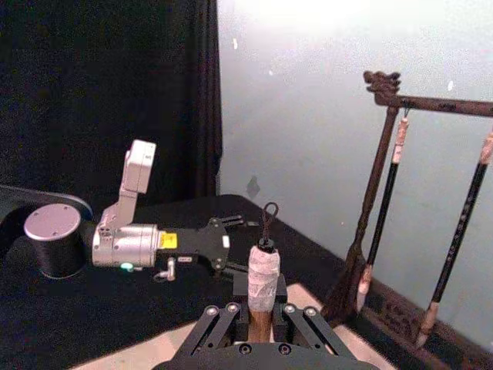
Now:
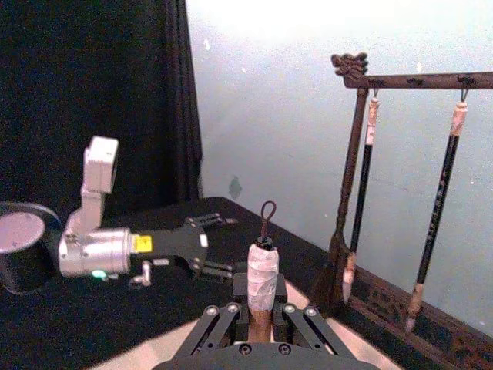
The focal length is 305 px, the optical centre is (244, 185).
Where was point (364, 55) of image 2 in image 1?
[397, 75]
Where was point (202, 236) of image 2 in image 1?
[224, 237]
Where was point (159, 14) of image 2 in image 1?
[190, 12]
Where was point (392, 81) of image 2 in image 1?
[424, 103]
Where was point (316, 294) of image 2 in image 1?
[331, 300]
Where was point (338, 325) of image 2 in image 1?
[349, 332]
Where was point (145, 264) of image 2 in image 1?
[171, 260]
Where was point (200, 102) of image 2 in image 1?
[225, 101]
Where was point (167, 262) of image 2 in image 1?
[190, 260]
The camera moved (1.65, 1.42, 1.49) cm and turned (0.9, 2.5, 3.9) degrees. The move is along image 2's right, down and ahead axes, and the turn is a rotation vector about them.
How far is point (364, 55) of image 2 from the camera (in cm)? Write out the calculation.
Match in image 1: (397, 75)
Lens distortion: small
With the camera's turn undone = (397, 75) rotated by (-0.9, -2.5, -3.9) degrees = (372, 73)
Shift in y = 73 − 55 = 18 px
Pixels from centre = 73 − 185 = -112 px
Depth = (focal length × move down − pixels from centre × move ahead) ÷ shift = (305 × 1.42 − (-112) × 1.49) ÷ 18 = (433.1 − (-166.88)) ÷ 18 = 599.98 ÷ 18 = 33.3 cm
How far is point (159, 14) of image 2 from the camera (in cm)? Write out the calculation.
Match in image 1: (190, 12)
Lens distortion: small
With the camera's turn undone = (190, 12) rotated by (-0.9, -2.5, -3.9) degrees = (165, 21)
Shift in y = 21 − 14 = 7 px, too small to triangulate
Depth by eye ≈ 89.0 cm
